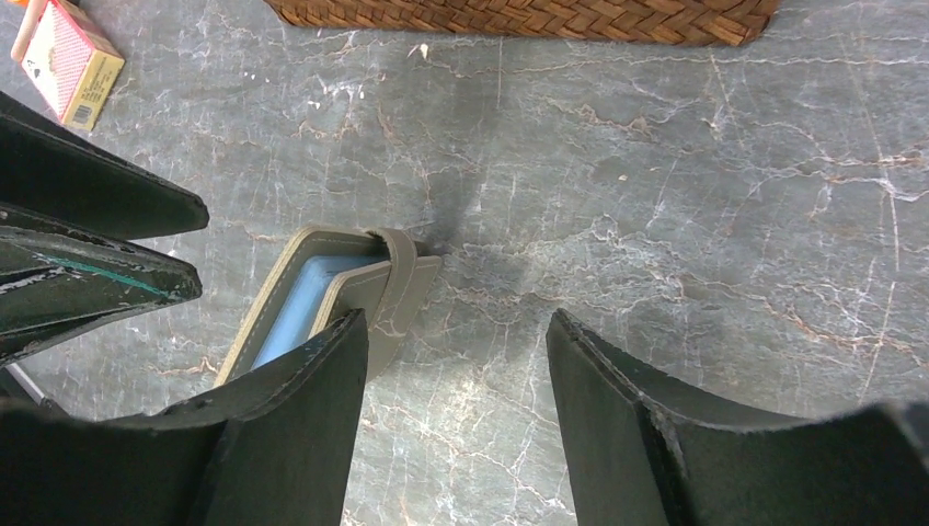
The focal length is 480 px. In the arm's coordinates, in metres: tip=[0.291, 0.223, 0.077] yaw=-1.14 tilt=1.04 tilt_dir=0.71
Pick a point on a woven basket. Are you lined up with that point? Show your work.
Woven basket: at (685, 22)
Where the gripper would land if it went straight down: (523, 314)
Gap right in the picture: about 0.070 m
Gap up in the picture: about 0.107 m
Picture right, in the arm's axes = (cos(yaw), sin(yaw)) = (cos(-1.14), sin(-1.14)) = (0.418, -0.909)
Picture up, in the arm's axes = (-sin(yaw), cos(yaw)) = (0.909, 0.418)
Move = gap right * picture right + gap up * picture up = 0.070 * (0.418, -0.909) + 0.107 * (0.909, 0.418) = (0.127, -0.019) m
Target = tip + move = (0.291, 0.223) + (0.127, -0.019) = (0.418, 0.204) m
Length of the move = sqrt(0.127^2 + (-0.019)^2) = 0.128 m
Lined up (within 0.02 m)? 0.128 >= 0.02, so no
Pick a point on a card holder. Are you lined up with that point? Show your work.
Card holder: at (381, 287)
Where the gripper would land if it went straight down: (523, 314)
Gap right in the picture: about -0.040 m
Gap up in the picture: about 0.011 m
Picture right, in the arm's axes = (cos(yaw), sin(yaw)) = (cos(-1.14), sin(-1.14)) = (0.418, -0.909)
Picture up, in the arm's axes = (-sin(yaw), cos(yaw)) = (0.909, 0.418)
Move = gap right * picture right + gap up * picture up = -0.040 * (0.418, -0.909) + 0.011 * (0.909, 0.418) = (-0.007, 0.041) m
Target = tip + move = (0.291, 0.223) + (-0.007, 0.041) = (0.284, 0.264) m
Length of the move = sqrt((-0.007)^2 + 0.041^2) = 0.042 m
Lined up (within 0.02 m)? 0.042 >= 0.02, so no
